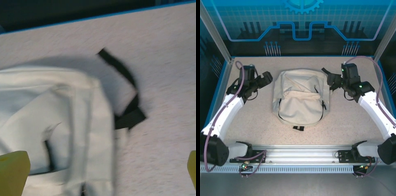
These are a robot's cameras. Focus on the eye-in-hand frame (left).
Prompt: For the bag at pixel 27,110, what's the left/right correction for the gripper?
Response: Left by 13.2 cm.

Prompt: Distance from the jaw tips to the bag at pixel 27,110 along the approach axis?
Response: 16.0 cm.

